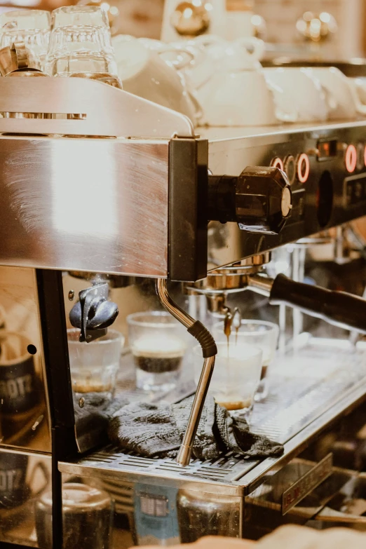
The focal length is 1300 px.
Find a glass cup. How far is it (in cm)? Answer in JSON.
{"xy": [156, 349], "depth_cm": 146.6}
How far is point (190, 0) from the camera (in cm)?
195.8
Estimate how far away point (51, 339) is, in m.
1.251
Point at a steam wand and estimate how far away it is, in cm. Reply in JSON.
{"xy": [205, 369], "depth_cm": 119.0}
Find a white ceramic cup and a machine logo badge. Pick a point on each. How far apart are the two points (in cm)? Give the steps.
White ceramic cup: pixel (238, 85), depth ≈ 149.1 cm
Machine logo badge: pixel (306, 484), depth ≈ 139.0 cm
Difference in the image plane ≈ 44.6 cm
Depth difference = 149.1 - 139.0 = 10.1 cm
Distance = √(difference in the image plane² + depth difference²) = √(44.6² + 10.1²) = 45.7 cm
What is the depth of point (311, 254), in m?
1.950
